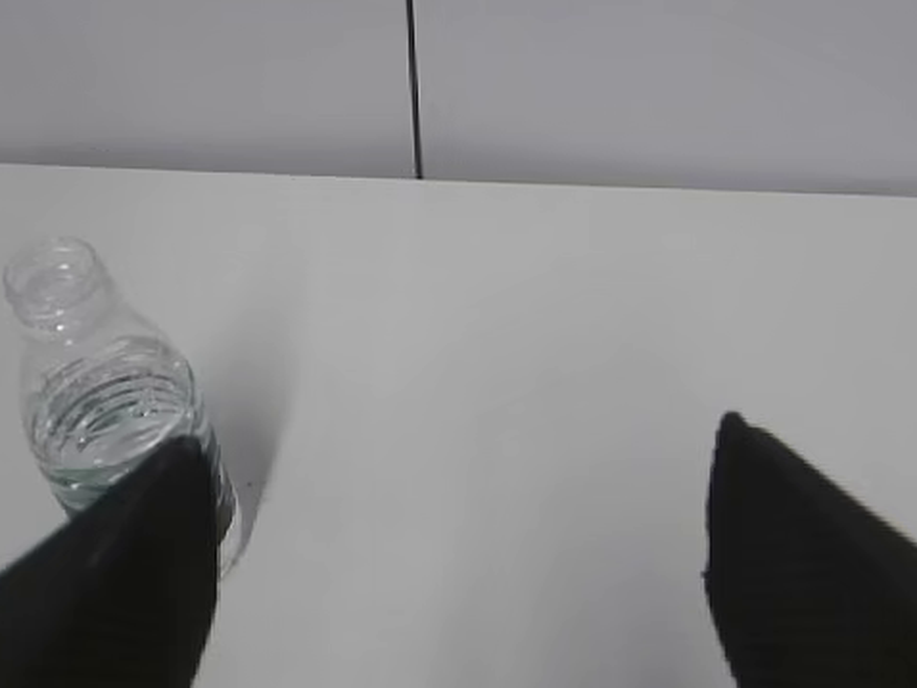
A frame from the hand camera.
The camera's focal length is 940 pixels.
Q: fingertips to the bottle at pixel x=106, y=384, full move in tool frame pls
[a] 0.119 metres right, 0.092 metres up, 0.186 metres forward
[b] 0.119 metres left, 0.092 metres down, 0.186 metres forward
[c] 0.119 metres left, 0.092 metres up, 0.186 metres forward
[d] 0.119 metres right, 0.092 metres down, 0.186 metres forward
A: [b]
